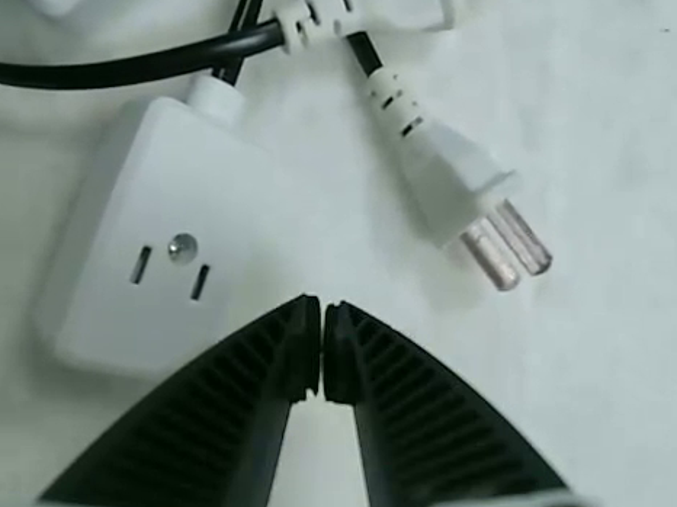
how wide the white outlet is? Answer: Roughly 33 millimeters.
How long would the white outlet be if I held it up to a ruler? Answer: Roughly 55 millimeters.
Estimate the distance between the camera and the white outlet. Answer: Roughly 113 millimeters.
